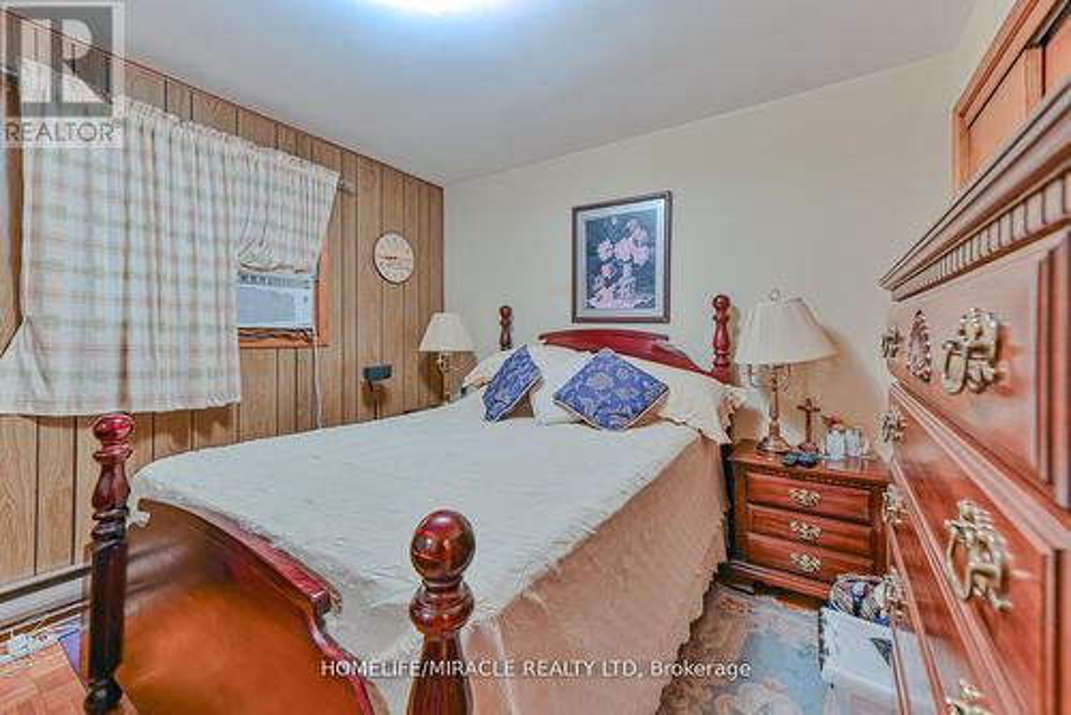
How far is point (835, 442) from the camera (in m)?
2.14
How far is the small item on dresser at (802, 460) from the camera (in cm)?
203.7
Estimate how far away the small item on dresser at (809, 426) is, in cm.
229.9
